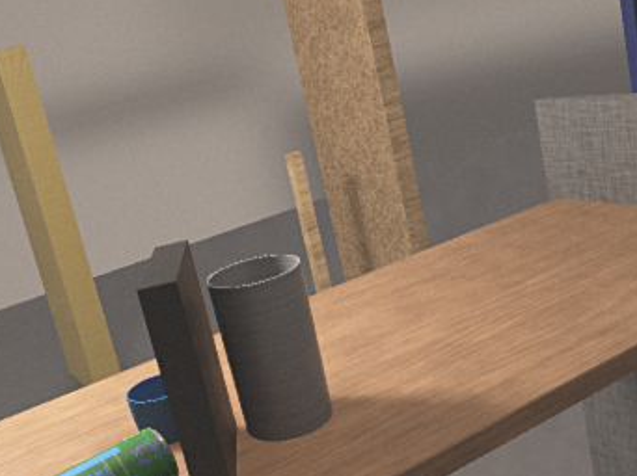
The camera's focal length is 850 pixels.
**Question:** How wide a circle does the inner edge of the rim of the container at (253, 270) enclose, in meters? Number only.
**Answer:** 0.098

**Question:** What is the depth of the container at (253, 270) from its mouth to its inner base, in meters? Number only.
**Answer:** 0.168

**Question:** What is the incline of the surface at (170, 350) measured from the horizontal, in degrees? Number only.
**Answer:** 90

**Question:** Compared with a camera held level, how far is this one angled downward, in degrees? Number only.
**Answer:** 14

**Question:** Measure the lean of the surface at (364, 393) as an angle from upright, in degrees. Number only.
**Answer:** 90

